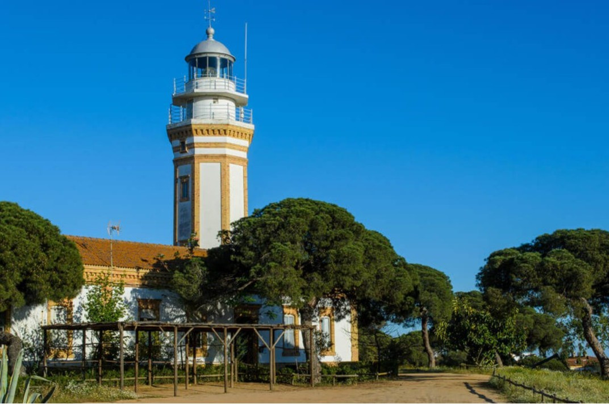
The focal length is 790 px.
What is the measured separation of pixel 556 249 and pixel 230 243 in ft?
41.3

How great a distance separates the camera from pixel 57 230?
91.0 ft

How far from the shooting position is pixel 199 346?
32.5m

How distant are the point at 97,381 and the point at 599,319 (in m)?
19.9

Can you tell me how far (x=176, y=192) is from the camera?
39031 millimetres

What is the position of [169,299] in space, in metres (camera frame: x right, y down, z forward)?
(-5.43, 3.95, 31.81)

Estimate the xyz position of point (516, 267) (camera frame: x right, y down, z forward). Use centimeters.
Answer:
(778, 241, 2905)

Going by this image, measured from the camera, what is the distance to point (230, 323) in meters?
33.6

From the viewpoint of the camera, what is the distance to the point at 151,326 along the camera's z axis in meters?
25.5

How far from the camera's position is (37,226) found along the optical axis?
1047 inches

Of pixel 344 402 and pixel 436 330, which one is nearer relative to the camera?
pixel 344 402

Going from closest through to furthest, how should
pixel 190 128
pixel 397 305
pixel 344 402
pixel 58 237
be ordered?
1. pixel 344 402
2. pixel 58 237
3. pixel 397 305
4. pixel 190 128

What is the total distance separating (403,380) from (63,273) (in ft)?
47.5

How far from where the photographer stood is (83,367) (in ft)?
85.5

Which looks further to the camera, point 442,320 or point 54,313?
point 442,320

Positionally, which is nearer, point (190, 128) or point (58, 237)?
point (58, 237)

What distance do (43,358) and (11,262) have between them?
3.73m

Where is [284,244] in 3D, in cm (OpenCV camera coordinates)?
(-75, 157, 2934)

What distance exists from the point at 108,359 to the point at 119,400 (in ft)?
21.1

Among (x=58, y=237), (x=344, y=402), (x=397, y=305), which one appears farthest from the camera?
(x=397, y=305)

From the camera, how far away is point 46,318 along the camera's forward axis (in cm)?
2805

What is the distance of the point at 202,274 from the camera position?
30688mm

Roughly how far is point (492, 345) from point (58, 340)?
2054 cm
